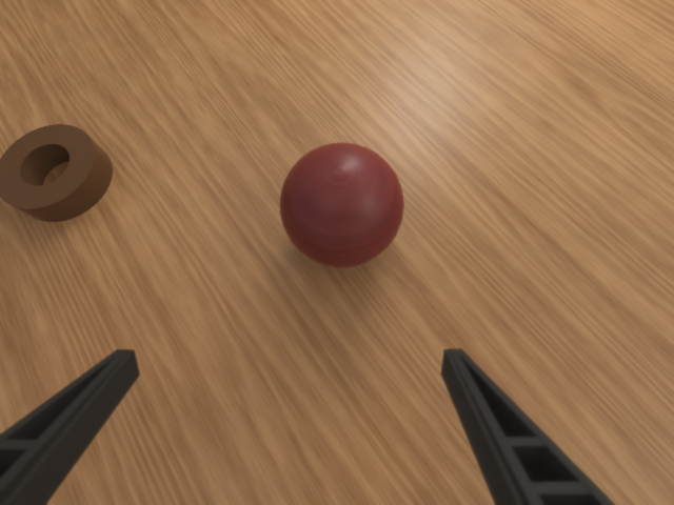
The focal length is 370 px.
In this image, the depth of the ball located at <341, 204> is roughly 166 mm.
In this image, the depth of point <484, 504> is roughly 175 mm.
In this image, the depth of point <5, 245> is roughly 238 mm.
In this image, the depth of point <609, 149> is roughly 243 mm.
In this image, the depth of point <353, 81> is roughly 275 mm.
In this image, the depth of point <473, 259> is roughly 220 mm.
